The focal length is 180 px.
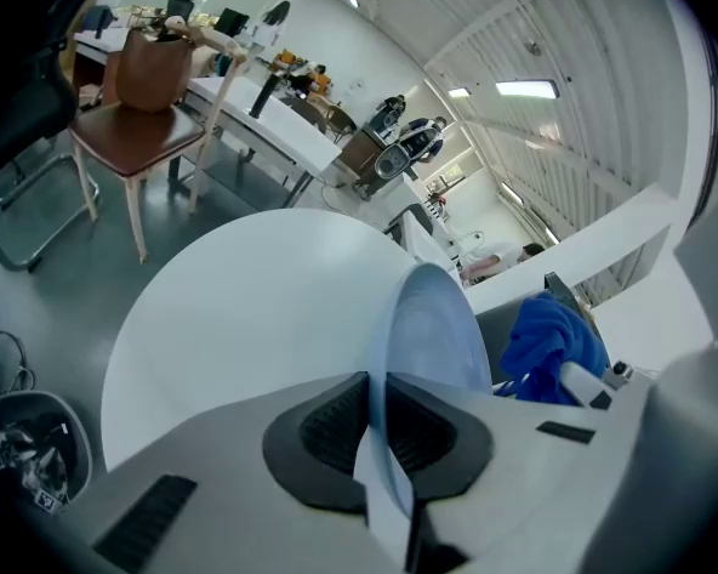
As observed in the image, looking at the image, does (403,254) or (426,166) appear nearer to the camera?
(403,254)

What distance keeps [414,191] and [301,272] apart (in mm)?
3217

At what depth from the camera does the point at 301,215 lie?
19.2 cm

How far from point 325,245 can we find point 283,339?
0.112 metres

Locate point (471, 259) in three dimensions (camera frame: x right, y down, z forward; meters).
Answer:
(1.161, -0.288, 1.693)

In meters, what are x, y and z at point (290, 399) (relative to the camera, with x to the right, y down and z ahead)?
(-0.031, 0.050, 0.072)

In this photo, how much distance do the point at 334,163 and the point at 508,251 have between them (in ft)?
8.596

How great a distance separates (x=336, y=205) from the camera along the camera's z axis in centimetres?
201.0

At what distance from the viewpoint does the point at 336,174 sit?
2.374 m

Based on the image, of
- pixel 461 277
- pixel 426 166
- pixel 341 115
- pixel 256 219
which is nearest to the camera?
pixel 256 219

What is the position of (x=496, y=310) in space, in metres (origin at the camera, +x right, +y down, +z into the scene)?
(0.610, 0.107, 0.690)

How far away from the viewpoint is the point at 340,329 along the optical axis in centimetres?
17.4

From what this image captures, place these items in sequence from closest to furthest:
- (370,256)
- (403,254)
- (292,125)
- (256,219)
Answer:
(256,219) < (370,256) < (403,254) < (292,125)

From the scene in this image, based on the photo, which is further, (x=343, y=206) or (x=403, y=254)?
(x=343, y=206)

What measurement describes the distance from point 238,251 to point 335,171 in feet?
9.179

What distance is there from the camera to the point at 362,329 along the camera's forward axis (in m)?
0.192

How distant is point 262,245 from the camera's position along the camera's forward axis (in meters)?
0.147

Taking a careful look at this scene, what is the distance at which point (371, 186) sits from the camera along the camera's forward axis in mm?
2436

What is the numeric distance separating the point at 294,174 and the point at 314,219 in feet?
1.925

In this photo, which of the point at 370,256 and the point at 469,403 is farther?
the point at 370,256

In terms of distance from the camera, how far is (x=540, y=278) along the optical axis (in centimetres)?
86.5

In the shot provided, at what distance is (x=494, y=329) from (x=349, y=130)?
124.56 inches

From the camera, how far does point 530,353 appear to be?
12.1 cm
